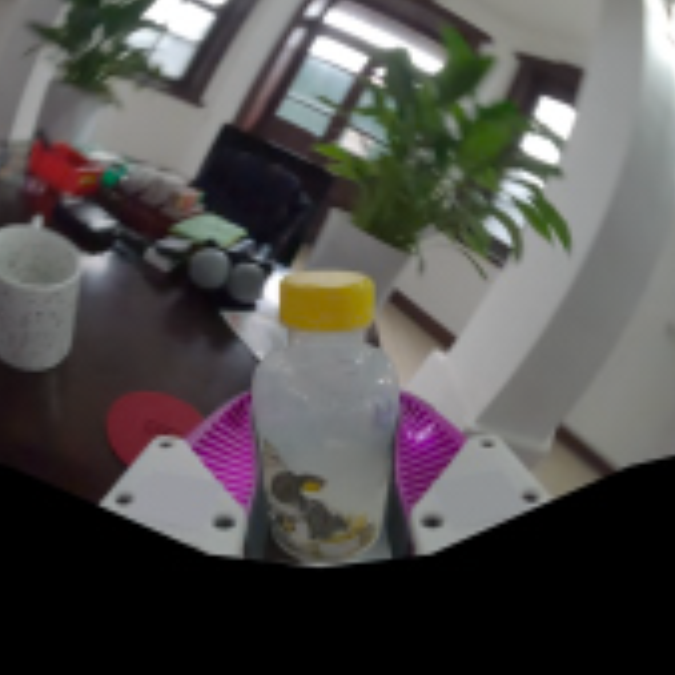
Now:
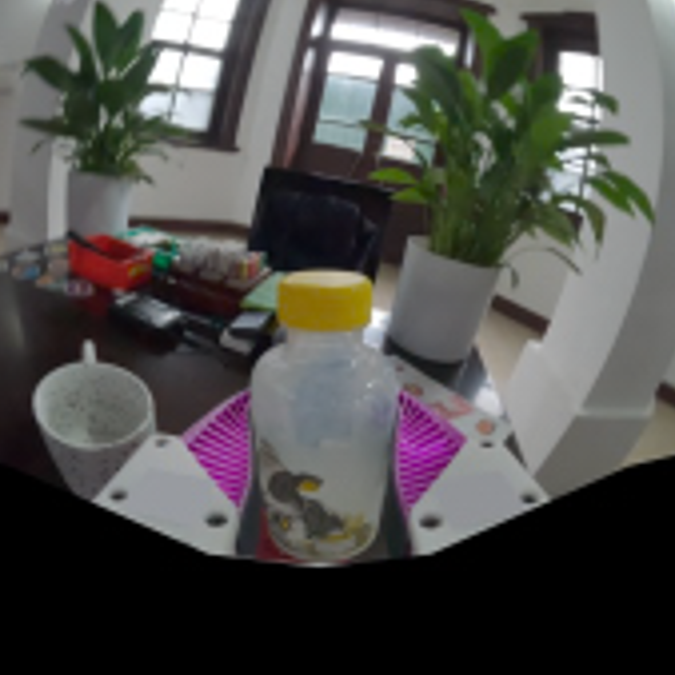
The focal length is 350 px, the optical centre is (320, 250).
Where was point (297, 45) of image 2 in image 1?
[290, 21]
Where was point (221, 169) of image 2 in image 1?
[182, 119]
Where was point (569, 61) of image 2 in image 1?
[546, 106]
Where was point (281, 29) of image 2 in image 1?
[280, 2]
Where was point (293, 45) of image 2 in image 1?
[286, 20]
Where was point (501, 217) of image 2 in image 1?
[422, 211]
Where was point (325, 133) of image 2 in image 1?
[290, 111]
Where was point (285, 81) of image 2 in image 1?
[267, 51]
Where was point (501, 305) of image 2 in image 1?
[417, 315]
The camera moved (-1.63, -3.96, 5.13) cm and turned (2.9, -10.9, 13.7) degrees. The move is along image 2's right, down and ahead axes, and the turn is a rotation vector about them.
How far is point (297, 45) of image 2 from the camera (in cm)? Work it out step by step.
Match in image 1: (290, 21)
Lens distortion: too large to triangulate
Depth ≈ 301.5 cm
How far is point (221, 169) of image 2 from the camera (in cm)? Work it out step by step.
Match in image 1: (182, 119)
Lens distortion: too large to triangulate
Depth ≈ 332.2 cm
